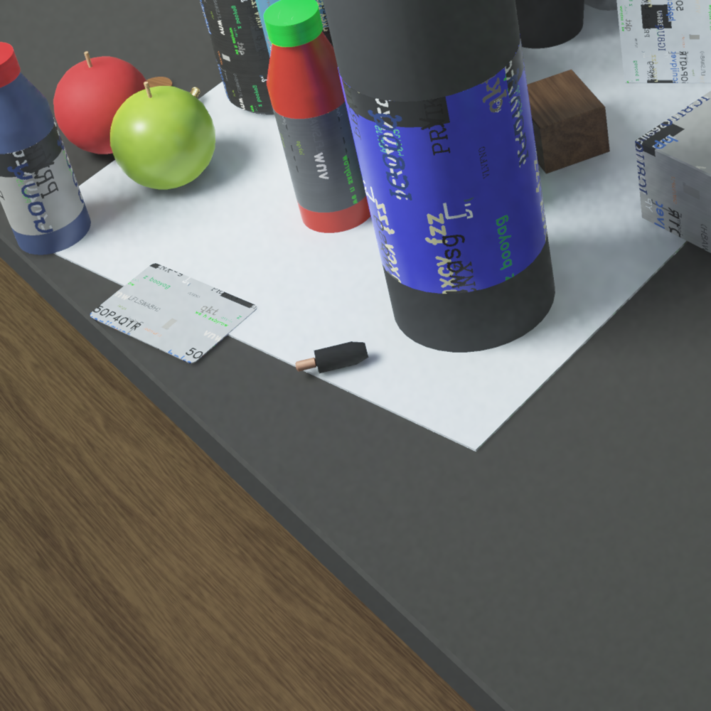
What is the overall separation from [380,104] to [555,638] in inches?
10.06

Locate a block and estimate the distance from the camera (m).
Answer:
(567,121), 0.942 m

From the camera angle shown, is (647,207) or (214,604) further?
(214,604)

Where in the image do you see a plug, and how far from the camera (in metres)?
(335, 357), 0.856 metres

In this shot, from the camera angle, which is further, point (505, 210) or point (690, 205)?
point (690, 205)

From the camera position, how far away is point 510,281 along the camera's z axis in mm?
832

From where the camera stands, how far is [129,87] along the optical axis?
103.2cm

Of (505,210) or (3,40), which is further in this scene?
(3,40)

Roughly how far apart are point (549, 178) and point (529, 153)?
15.3 cm

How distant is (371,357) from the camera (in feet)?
2.84

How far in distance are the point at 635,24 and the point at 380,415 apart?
0.31 m

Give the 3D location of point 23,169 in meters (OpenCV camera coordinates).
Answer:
(-0.192, -0.107, 0.954)

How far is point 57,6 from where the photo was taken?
1.24 metres

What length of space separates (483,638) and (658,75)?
43.1 cm

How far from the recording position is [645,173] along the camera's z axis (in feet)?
2.91

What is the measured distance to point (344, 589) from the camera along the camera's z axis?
1.62 meters

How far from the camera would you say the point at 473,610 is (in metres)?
0.73

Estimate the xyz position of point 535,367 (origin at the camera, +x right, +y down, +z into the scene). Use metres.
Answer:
(0.091, 0.006, 0.837)

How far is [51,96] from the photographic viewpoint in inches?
44.81
